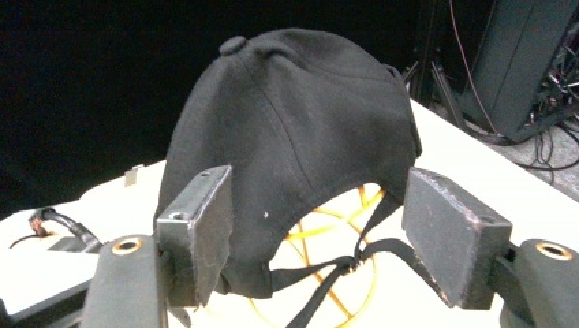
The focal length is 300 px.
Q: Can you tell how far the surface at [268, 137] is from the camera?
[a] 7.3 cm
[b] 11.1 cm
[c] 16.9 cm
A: [c] 16.9 cm
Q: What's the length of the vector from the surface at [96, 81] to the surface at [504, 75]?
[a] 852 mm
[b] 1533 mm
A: [b] 1533 mm
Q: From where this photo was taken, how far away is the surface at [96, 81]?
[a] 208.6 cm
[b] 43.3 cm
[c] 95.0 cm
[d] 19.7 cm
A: [c] 95.0 cm
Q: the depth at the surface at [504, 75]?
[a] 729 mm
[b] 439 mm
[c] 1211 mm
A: [c] 1211 mm
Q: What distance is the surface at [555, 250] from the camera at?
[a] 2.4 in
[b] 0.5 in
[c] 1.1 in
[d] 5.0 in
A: [a] 2.4 in
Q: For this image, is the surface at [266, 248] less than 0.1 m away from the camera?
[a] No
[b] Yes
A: [a] No
